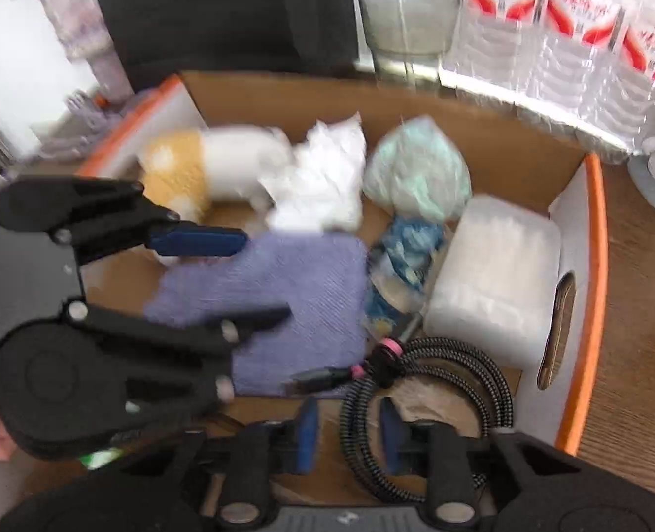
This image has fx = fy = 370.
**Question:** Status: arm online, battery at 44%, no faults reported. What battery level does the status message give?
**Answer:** 44%

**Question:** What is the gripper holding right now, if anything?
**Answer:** Nothing

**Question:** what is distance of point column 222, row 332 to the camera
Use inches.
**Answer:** 6

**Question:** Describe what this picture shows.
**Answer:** Black gripper jaws reach over an open cardboard box with orange edges that holds a purple cloth, a coiled black cable, a white container and several crumpled items.

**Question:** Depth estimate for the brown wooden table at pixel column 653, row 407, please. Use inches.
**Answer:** 6

